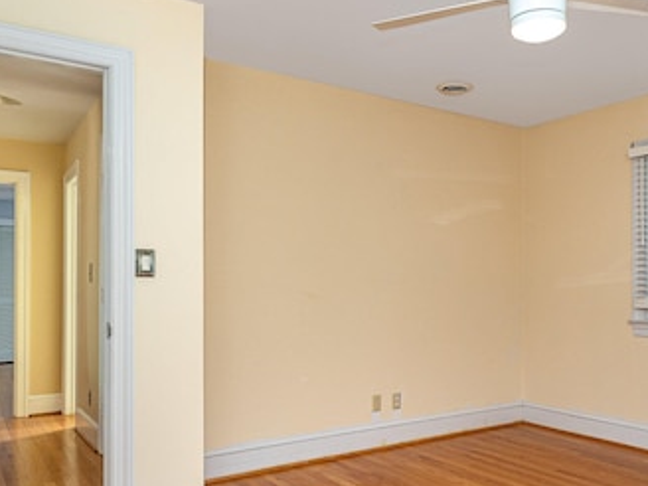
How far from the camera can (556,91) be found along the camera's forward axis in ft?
14.0

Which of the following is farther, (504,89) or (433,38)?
(504,89)

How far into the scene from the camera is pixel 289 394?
4189 mm

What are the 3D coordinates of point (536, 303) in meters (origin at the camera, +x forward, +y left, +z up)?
(5.10, -1.76, -0.50)

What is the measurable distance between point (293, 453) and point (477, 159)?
8.68 feet

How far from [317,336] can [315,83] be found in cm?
168

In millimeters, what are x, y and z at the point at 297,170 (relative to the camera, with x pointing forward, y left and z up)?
(4323, 151, 464)

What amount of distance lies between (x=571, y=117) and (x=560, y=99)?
469 mm

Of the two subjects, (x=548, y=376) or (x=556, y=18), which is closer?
(x=556, y=18)

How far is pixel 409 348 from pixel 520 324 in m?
1.15

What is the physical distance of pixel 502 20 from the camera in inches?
125

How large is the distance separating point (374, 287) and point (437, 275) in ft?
1.91

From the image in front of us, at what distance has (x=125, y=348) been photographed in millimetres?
2988

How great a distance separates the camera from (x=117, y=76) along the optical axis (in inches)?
120

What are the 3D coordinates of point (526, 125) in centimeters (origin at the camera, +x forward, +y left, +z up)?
(521, -169, 98)

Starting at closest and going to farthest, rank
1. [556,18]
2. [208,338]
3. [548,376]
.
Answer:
[556,18]
[208,338]
[548,376]

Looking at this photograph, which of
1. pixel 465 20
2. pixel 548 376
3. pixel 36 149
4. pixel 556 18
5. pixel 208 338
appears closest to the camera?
pixel 556 18

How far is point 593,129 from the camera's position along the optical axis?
15.2 ft

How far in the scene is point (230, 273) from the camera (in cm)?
407

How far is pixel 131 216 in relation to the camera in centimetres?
303

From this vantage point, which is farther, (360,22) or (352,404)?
(352,404)

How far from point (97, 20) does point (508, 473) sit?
10.6 feet

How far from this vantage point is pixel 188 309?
3.15 m
